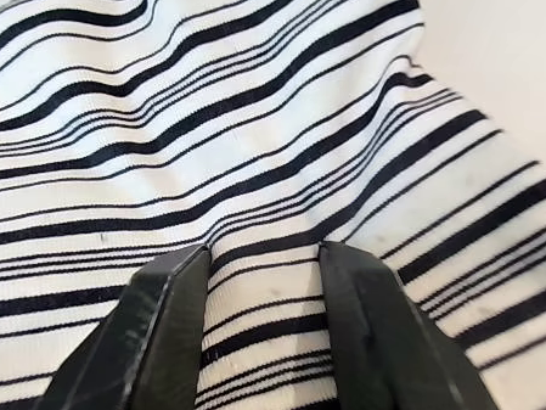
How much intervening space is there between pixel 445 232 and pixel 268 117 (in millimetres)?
63

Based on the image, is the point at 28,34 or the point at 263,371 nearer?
the point at 263,371

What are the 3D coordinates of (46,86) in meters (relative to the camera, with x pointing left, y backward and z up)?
(0.078, -0.129, 0.040)

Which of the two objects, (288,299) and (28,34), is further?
(28,34)

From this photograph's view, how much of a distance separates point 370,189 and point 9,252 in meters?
0.101

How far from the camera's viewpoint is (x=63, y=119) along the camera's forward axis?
0.123m

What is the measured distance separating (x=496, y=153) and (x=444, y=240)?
0.024 metres

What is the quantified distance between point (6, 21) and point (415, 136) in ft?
0.500

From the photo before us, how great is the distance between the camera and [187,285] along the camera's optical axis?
7.5 cm

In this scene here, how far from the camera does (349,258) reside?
0.253 feet

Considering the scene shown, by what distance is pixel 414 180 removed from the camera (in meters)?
0.098

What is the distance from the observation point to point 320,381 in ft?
0.281

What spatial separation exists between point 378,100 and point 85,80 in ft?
0.321

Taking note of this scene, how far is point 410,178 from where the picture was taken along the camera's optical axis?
0.322 ft

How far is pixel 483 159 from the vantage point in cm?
9.2

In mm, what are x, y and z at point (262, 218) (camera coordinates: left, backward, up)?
(3, -104, -4)

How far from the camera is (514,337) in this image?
2.99 inches

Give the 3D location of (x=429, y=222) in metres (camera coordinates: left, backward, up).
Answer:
(-0.039, -0.093, -0.004)

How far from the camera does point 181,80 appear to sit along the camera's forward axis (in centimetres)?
13.0

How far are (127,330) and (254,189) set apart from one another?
0.189 ft

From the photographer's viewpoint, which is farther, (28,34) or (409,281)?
(28,34)
